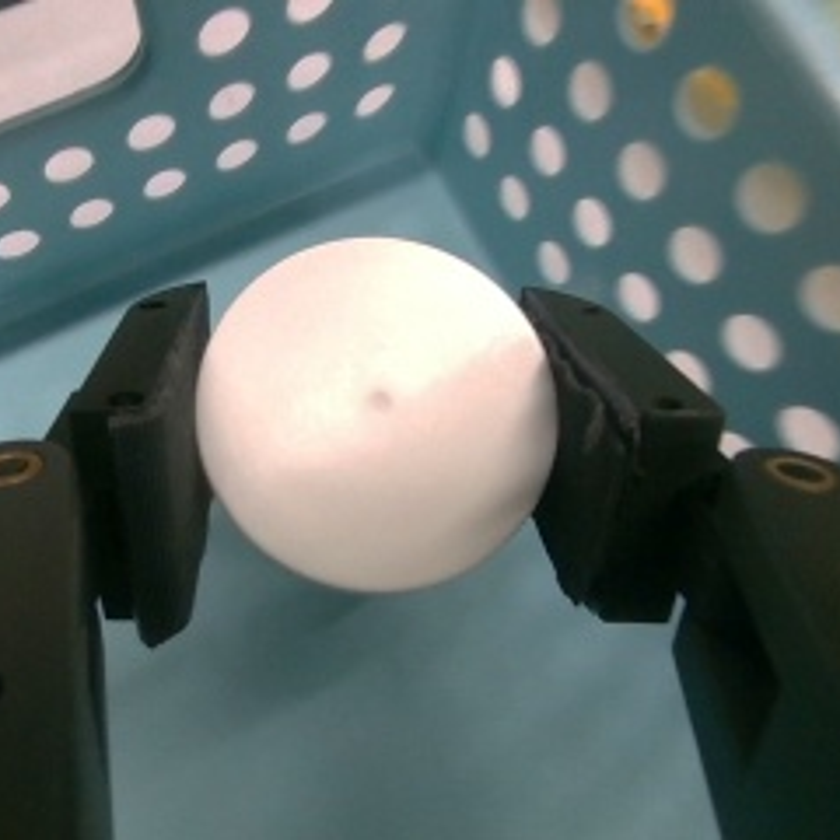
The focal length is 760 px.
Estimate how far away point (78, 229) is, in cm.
14.3
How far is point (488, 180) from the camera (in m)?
0.152
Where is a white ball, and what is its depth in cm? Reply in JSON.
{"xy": [379, 411], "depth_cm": 7.5}
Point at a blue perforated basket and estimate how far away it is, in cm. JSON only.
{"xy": [670, 166], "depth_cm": 10.9}
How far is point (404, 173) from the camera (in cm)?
16.8
